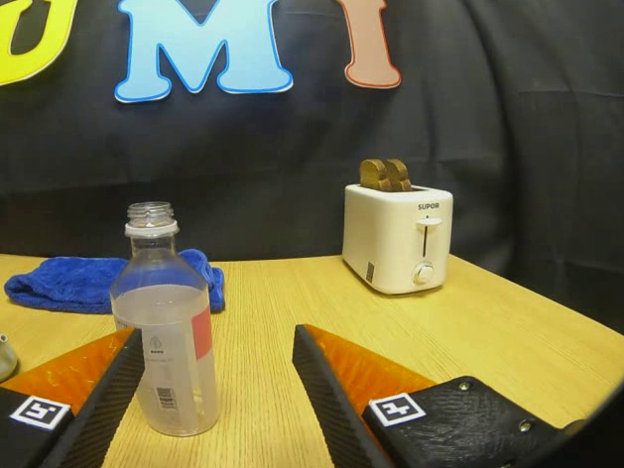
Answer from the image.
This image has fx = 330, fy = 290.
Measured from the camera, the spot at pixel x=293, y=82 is fifty-nine centimetres away.
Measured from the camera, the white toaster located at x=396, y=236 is forty-four centimetres away.
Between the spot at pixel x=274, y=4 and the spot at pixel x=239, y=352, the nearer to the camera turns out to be the spot at pixel x=239, y=352.
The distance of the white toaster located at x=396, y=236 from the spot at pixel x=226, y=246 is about thirty-six centimetres.
